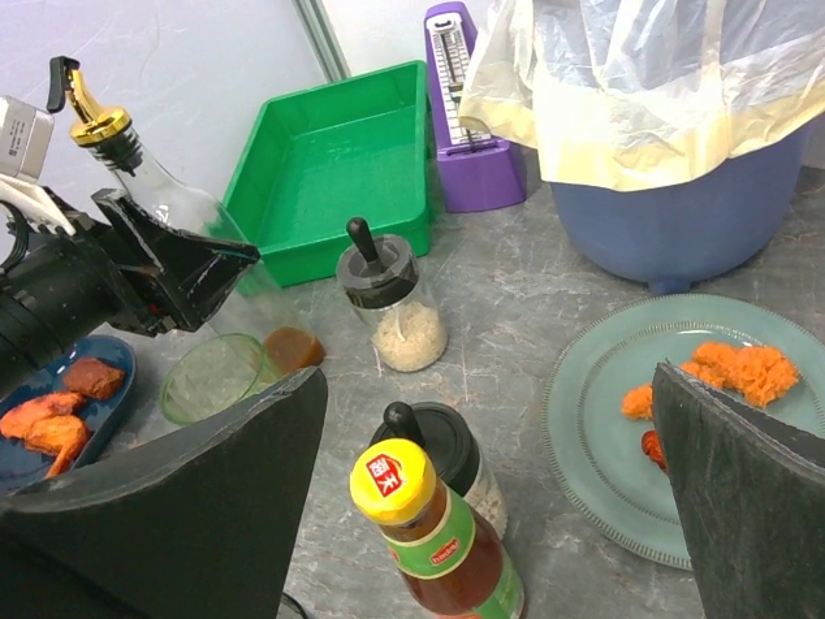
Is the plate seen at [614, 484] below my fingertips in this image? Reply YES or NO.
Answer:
YES
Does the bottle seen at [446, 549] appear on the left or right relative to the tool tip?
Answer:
left
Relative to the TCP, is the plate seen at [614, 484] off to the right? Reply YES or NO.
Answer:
YES
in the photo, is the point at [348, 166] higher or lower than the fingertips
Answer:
higher
